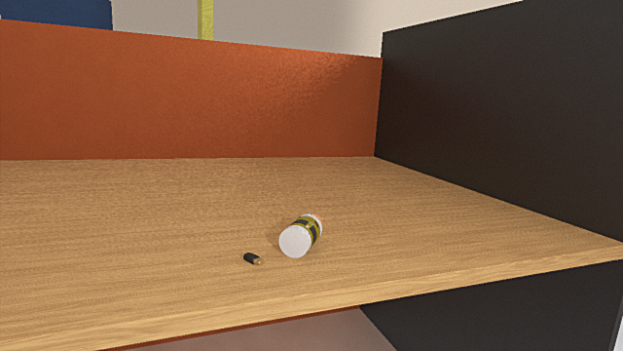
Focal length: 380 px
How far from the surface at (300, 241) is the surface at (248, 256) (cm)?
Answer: 8.4
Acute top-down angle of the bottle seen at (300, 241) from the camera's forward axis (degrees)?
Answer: 17
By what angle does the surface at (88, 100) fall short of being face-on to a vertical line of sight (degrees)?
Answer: 90
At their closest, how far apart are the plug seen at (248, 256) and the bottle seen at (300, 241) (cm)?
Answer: 4.1
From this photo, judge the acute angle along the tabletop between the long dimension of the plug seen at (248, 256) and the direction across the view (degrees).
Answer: 38
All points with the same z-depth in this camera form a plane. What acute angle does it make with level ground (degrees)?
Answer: 77
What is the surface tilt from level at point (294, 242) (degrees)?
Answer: 90
